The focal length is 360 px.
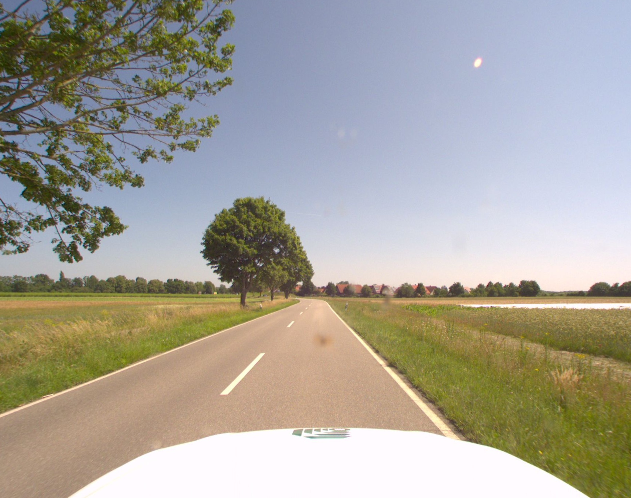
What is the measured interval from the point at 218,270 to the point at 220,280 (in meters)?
1.43

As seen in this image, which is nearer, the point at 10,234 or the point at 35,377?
the point at 35,377

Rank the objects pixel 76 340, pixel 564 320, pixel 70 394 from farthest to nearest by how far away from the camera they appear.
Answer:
pixel 564 320, pixel 76 340, pixel 70 394

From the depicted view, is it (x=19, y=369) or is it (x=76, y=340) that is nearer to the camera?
(x=19, y=369)

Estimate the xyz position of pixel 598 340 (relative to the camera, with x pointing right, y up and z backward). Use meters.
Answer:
(8.60, -2.76, -10.51)

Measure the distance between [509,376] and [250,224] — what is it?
29637mm

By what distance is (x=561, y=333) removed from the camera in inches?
473

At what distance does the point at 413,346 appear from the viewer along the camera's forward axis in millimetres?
8654

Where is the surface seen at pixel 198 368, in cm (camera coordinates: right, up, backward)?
(-254, -257, -746)

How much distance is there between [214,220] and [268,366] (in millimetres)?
32009

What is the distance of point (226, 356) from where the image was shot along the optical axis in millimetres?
8987

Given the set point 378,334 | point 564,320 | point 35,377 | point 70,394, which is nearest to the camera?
point 70,394

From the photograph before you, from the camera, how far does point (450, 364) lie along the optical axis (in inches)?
262

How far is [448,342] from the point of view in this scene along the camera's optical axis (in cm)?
931

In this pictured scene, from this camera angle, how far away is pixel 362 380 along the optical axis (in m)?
6.18

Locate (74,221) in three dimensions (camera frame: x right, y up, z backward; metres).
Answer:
(-6.71, 0.73, -10.10)

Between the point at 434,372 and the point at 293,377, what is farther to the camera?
the point at 293,377

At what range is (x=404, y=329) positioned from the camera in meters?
13.8

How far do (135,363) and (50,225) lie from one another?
4.79 meters

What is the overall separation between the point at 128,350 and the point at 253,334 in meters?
6.11

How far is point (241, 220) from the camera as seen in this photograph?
3349cm

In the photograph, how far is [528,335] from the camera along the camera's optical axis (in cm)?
1371

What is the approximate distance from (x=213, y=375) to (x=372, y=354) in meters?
4.13
